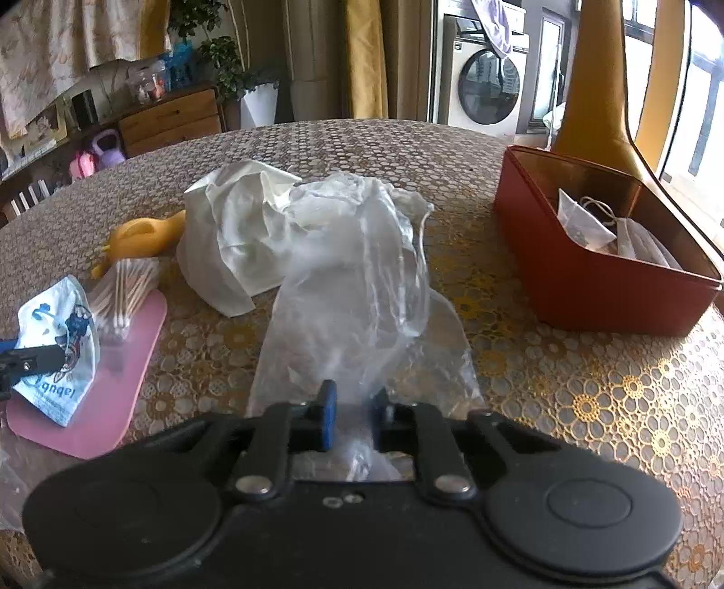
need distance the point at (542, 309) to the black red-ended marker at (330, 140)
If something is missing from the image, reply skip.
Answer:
skip
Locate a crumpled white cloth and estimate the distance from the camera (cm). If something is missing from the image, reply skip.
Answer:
(230, 236), 21 centimeters
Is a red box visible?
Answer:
Yes
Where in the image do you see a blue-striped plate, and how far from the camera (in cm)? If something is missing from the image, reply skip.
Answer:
skip
